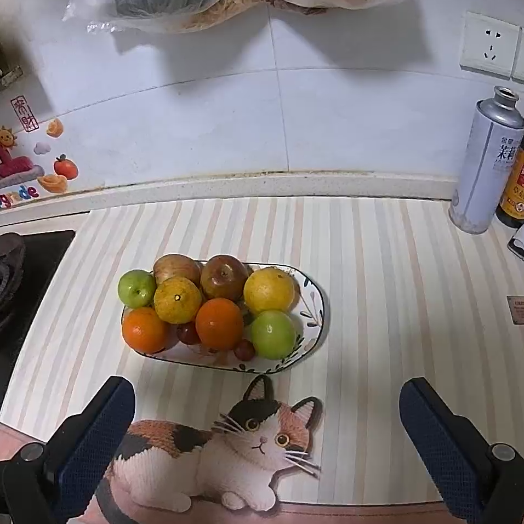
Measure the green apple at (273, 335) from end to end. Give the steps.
Real span ≈ 5.6 cm
Endpoints: (271, 309), (276, 359)
Apparent span = √((276 − 271)² + (359 − 309)²) = 50 px
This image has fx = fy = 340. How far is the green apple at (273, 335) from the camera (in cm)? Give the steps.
Depth = focal length × real span ÷ apparent span = 340 × 5.6 ÷ 50 = 38.1 cm
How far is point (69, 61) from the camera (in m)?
0.38
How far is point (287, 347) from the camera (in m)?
0.38
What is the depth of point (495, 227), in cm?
48.9
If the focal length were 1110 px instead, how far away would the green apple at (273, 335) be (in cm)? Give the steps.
Depth = focal length × real span ÷ apparent span = 1110 × 5.6 ÷ 50 = 124.3 cm
